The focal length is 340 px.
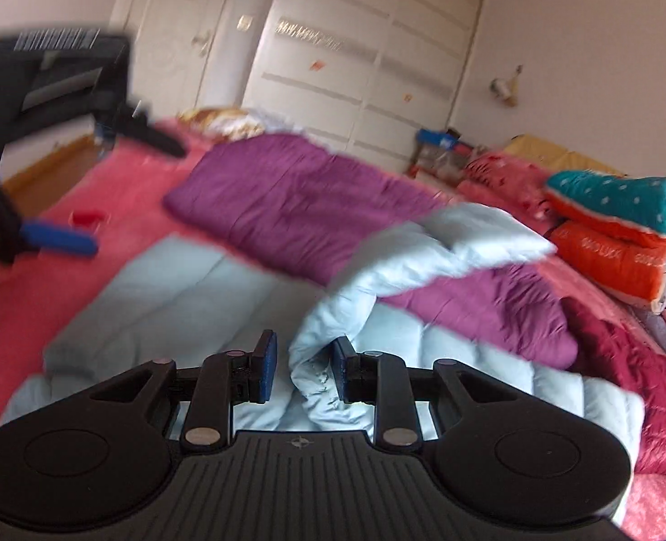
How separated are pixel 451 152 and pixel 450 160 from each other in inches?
3.16

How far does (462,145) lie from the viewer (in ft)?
7.050

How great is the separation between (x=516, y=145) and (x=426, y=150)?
71.9 centimetres

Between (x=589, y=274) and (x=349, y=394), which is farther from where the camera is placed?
(x=589, y=274)

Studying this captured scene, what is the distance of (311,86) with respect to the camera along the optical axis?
195.2cm

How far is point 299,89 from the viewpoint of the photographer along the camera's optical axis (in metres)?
1.940

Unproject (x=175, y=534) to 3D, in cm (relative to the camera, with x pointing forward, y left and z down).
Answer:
(3.3, 2.2, 3.9)

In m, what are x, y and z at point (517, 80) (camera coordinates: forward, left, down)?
(1.774, -1.298, -1.295)

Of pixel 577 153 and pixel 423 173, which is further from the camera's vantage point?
pixel 423 173

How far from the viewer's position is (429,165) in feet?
7.283

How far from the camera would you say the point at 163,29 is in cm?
170.9

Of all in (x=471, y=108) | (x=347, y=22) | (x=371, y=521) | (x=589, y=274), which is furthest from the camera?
(x=471, y=108)

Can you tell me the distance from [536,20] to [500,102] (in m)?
0.741

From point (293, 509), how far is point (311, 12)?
7.693 feet

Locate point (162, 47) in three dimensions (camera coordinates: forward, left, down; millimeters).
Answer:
(1786, 1215, -1623)

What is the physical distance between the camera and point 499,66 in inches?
74.52

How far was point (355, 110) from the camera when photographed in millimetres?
2131

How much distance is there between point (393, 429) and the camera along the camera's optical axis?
6.0 cm

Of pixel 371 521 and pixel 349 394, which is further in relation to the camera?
pixel 349 394

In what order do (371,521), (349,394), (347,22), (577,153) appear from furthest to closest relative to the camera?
(347,22), (577,153), (349,394), (371,521)

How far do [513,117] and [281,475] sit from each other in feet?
7.976

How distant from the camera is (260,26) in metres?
1.897

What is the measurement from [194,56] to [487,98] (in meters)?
2.171
